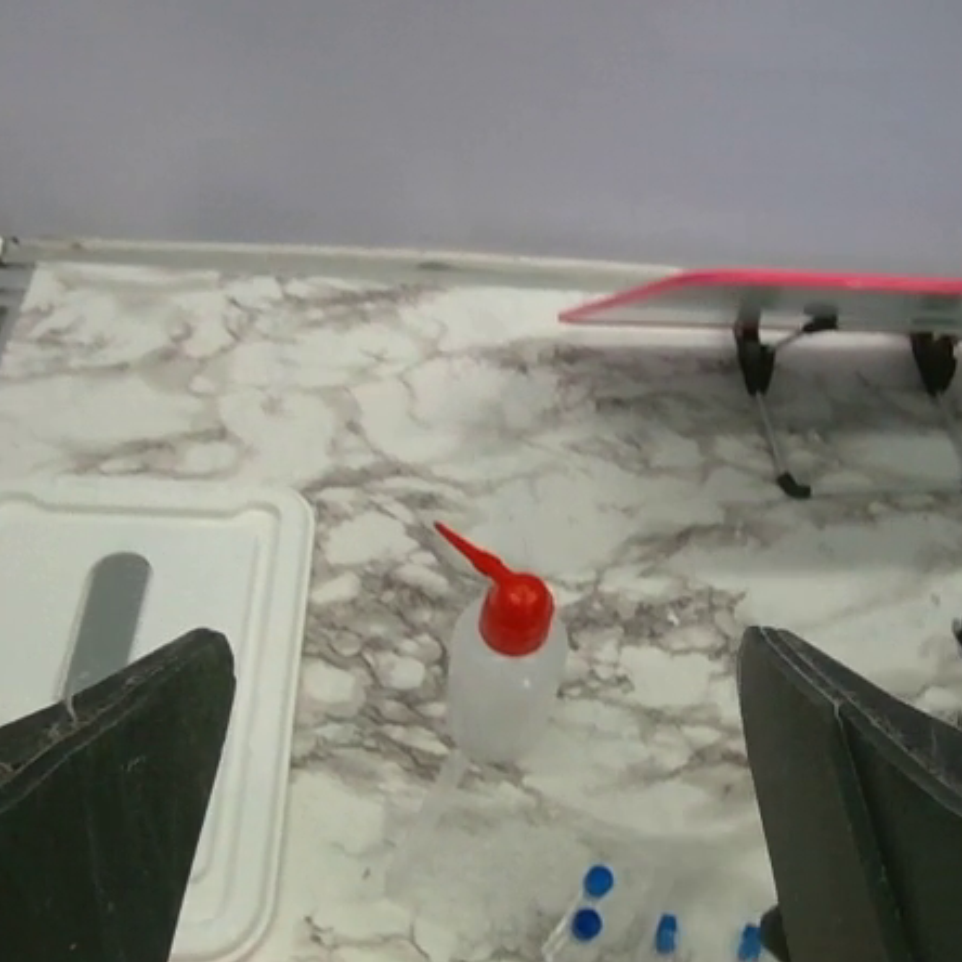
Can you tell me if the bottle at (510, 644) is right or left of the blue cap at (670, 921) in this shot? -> left
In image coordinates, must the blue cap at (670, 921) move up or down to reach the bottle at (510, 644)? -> up
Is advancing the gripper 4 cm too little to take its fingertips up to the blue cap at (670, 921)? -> yes
